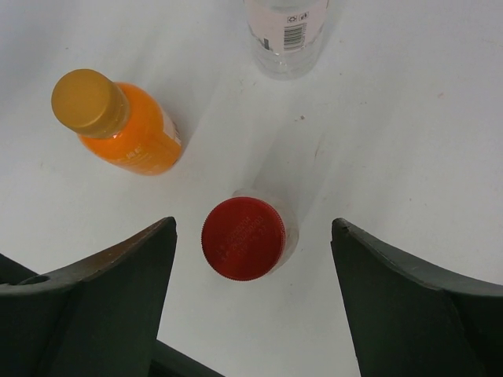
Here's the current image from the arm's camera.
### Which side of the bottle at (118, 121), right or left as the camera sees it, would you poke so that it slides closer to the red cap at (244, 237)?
Left.

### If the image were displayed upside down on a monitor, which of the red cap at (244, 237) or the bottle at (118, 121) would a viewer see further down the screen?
The bottle.

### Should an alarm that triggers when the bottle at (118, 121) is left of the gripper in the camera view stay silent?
No.

